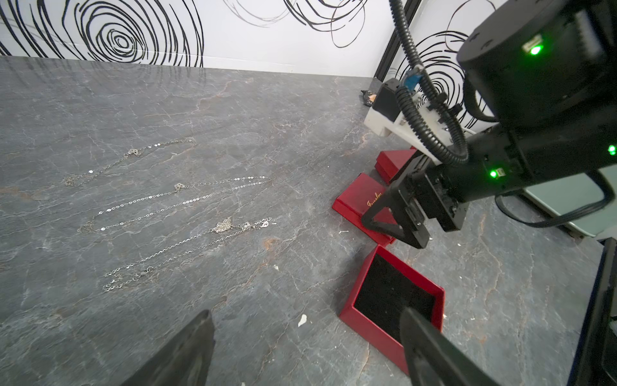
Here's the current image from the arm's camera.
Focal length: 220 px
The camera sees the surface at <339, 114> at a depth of 50.8 centimetres.
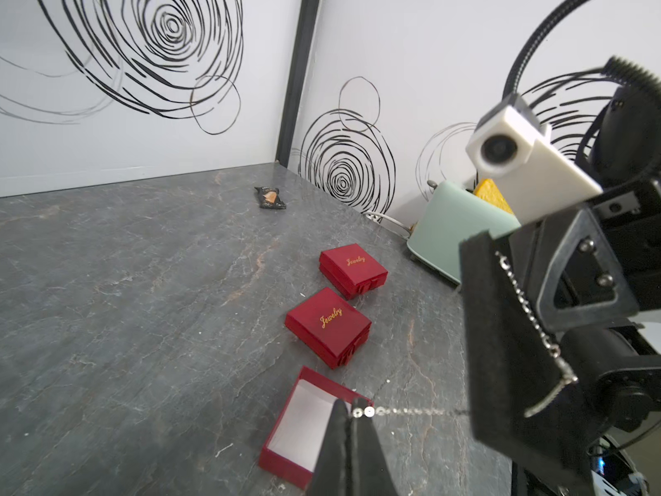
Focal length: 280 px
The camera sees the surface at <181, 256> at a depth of 41.6 centimetres.
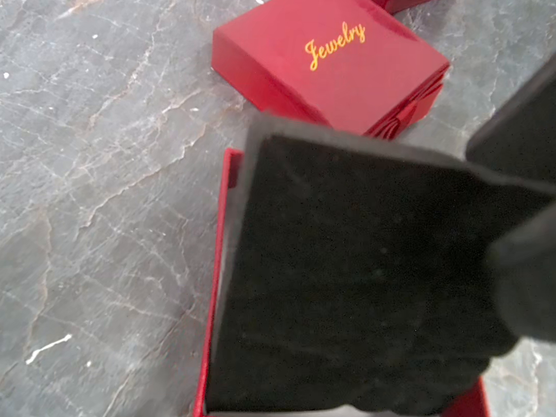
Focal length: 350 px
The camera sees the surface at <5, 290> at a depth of 11.0 centimetres.
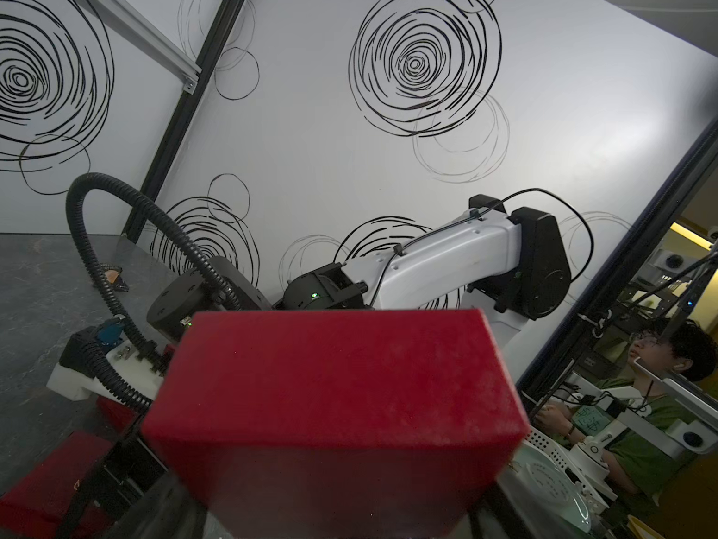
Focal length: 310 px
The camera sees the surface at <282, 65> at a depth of 72.2 centimetres.
